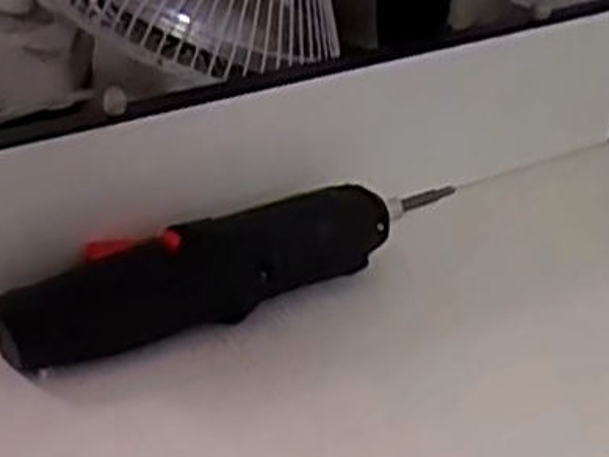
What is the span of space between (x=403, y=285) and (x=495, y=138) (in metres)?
0.130

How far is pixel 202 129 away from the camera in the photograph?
469mm

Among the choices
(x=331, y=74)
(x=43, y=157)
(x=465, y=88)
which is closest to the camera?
(x=43, y=157)

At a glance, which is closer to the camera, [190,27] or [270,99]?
[270,99]

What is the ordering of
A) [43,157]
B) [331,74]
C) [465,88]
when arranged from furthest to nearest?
1. [465,88]
2. [331,74]
3. [43,157]

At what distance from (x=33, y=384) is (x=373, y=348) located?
0.149m

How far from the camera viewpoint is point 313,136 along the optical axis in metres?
0.509

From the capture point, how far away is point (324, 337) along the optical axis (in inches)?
18.04

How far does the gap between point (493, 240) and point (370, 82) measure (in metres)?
0.102

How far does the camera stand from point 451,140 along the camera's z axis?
569 mm

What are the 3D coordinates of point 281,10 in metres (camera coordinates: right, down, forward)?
(-0.014, -0.127, 0.601)

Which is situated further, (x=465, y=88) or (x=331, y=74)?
(x=465, y=88)

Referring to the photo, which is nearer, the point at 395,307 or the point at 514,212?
the point at 395,307

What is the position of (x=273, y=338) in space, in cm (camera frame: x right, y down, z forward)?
(-1.4, 4.9, 45.2)

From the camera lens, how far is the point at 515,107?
1.907 ft

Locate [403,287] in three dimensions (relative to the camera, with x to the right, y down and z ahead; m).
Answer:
(0.048, 0.029, 0.499)

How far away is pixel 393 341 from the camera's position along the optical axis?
456 millimetres

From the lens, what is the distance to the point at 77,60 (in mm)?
651

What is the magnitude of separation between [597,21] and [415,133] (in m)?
0.125

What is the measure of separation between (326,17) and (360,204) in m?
0.185

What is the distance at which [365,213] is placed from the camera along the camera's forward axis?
19.74 inches

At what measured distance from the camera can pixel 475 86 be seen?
1.814ft

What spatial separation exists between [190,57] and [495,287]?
226 millimetres
